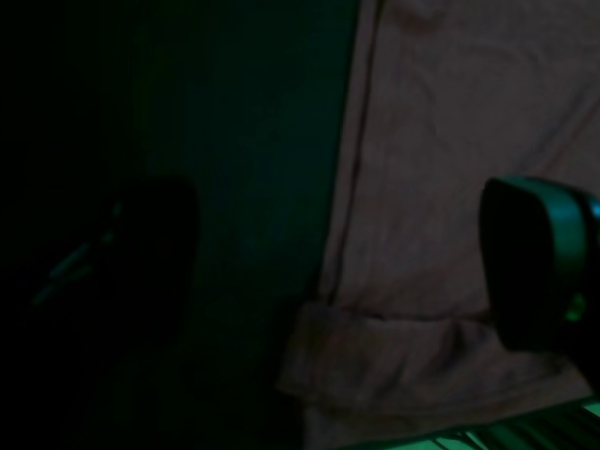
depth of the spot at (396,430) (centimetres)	19.8
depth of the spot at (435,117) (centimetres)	19.5
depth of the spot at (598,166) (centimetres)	22.3
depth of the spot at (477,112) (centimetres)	20.0
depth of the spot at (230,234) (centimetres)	17.9
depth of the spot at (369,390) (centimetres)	18.8
